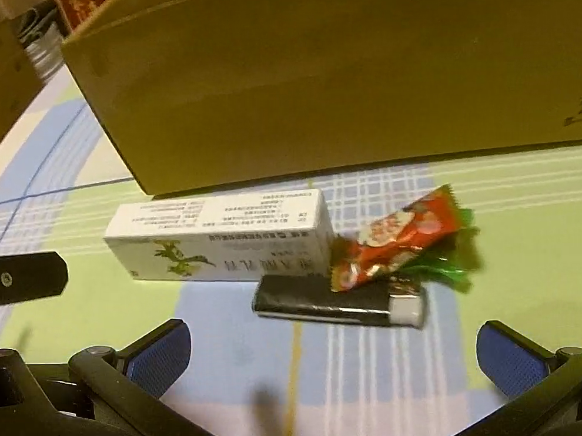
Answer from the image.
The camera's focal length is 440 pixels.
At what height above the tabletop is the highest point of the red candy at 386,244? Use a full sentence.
The top of the red candy at 386,244 is 3.0cm above the tabletop.
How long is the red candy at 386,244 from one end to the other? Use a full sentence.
From one end to the other, the red candy at 386,244 is roughly 6.8cm.
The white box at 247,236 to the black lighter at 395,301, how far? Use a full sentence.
From the white box at 247,236 to the black lighter at 395,301 it is 7.6cm.
